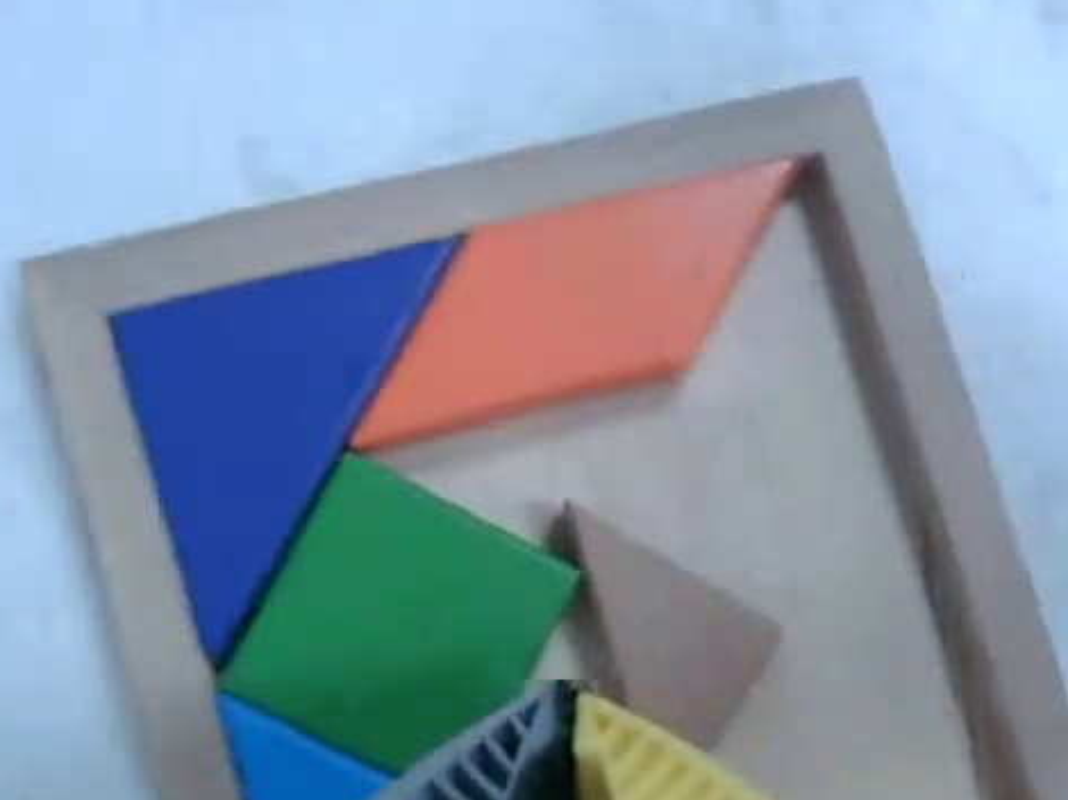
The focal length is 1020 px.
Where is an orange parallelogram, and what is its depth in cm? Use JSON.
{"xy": [578, 296], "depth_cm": 14.5}
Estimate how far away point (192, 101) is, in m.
0.150
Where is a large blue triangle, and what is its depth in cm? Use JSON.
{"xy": [251, 407], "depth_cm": 13.9}
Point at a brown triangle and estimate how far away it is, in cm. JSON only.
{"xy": [669, 628], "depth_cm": 15.0}
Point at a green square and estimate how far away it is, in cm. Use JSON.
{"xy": [396, 614], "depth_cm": 13.9}
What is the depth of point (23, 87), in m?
0.148
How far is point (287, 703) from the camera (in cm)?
13.6
